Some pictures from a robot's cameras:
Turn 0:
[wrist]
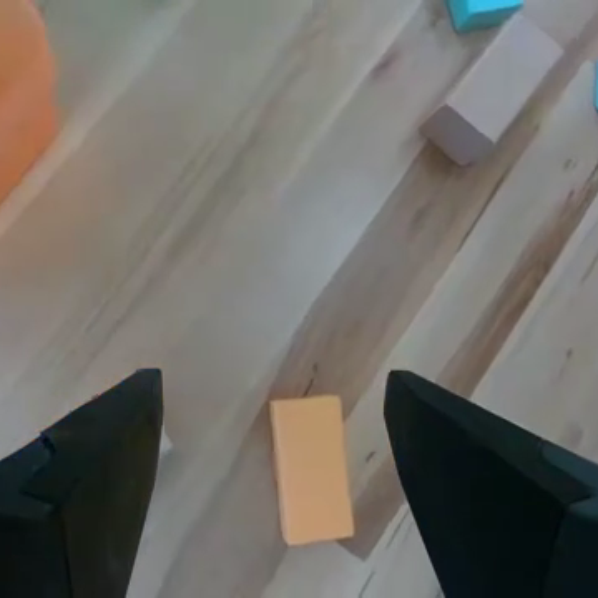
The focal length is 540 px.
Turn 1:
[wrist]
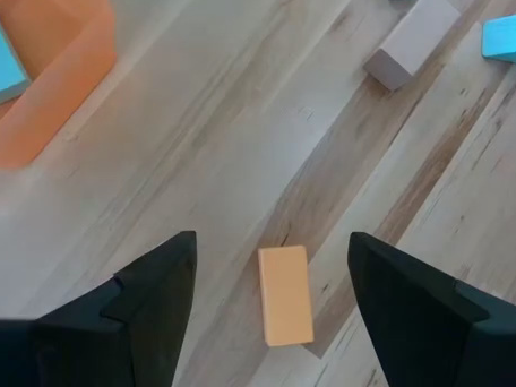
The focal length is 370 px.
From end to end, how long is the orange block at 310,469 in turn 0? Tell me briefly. It's about 2.4 inches long.
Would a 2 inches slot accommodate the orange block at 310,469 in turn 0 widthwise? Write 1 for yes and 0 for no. 1
